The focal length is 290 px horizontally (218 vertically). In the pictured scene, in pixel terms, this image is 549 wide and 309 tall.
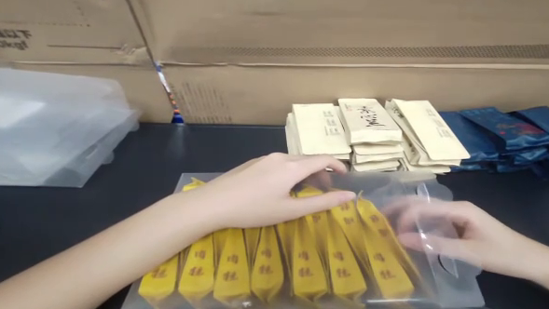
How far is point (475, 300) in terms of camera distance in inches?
7.87

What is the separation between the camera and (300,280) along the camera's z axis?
216 mm

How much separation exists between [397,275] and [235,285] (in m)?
0.117

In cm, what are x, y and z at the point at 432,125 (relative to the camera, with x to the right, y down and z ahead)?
(19.3, -4.7, 33.4)

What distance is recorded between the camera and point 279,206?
23.5 cm

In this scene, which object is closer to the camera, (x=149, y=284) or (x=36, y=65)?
(x=149, y=284)

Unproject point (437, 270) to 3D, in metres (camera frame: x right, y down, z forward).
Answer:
(0.123, 0.114, 0.213)

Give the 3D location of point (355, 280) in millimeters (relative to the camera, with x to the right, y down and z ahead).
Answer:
(60, 119, 213)

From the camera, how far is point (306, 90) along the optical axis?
395mm

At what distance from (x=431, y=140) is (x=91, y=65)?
1.374 ft

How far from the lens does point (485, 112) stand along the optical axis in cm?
37.8

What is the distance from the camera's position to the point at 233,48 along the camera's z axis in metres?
0.333

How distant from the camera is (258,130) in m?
0.483

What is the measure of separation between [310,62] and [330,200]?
22.5cm

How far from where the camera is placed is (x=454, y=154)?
31.1cm

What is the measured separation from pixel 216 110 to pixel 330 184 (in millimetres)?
230

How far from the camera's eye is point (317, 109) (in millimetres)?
376

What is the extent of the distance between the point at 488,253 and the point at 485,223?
32 mm

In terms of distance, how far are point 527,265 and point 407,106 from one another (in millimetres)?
241
